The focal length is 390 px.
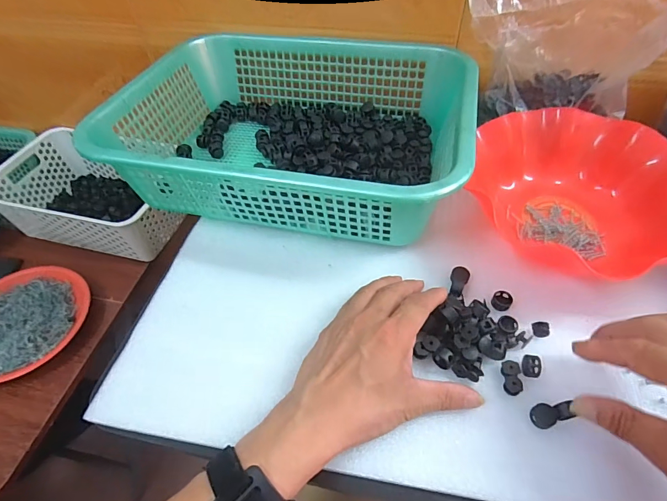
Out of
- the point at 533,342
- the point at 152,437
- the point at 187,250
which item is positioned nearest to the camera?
the point at 152,437

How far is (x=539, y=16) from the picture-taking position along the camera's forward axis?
46.5cm

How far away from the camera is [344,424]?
10.20 inches

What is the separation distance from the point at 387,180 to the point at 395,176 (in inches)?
0.43

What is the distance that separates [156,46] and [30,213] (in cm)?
35.4

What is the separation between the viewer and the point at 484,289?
37.3cm

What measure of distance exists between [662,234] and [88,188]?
93.6cm

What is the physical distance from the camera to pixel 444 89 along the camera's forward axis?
1.627 feet

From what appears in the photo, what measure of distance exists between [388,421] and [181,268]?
25.0 cm

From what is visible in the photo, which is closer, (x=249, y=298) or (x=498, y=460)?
(x=498, y=460)

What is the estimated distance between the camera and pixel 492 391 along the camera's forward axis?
310mm

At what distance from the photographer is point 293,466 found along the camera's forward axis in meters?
0.242

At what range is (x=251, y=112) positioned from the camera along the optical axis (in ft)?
1.896

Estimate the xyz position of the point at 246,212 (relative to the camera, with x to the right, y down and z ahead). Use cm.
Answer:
(-9.1, -4.0, 41.3)

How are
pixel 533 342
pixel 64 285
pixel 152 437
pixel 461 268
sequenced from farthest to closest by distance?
pixel 64 285 > pixel 461 268 > pixel 533 342 > pixel 152 437

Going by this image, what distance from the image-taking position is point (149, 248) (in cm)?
67.4

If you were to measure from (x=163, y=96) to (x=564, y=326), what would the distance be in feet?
1.696

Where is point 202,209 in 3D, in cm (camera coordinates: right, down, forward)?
(-14.3, -4.4, 43.2)

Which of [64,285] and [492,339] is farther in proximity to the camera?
[64,285]

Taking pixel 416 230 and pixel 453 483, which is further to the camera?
pixel 416 230

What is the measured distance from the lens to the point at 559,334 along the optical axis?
0.334 metres

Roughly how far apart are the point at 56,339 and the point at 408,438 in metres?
0.559

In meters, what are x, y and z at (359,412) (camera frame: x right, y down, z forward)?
(0.018, 0.109, 0.264)
